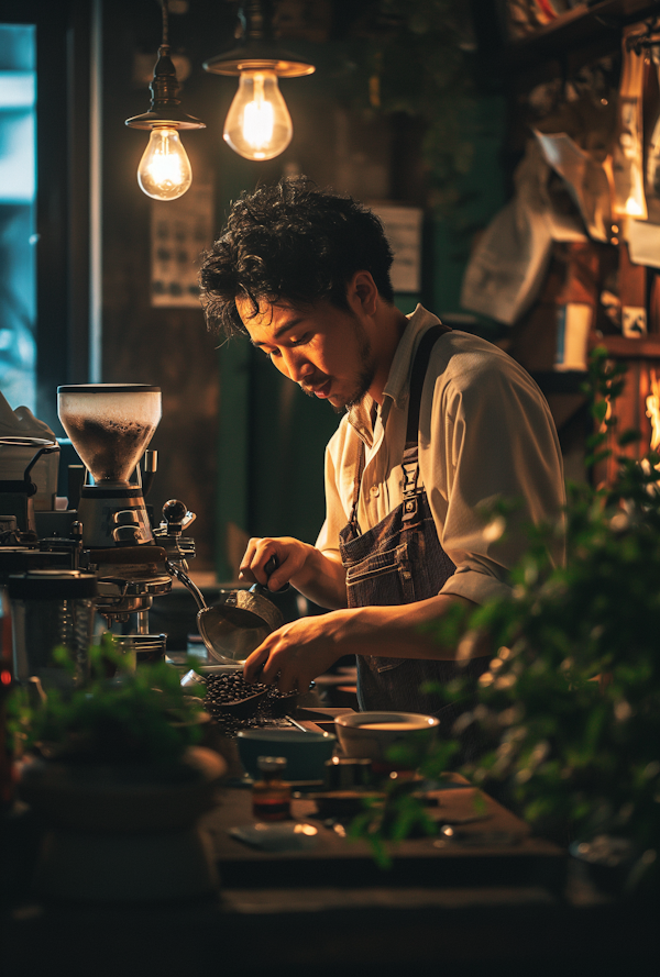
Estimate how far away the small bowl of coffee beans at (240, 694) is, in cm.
172.0
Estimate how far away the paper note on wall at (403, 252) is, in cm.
382.8
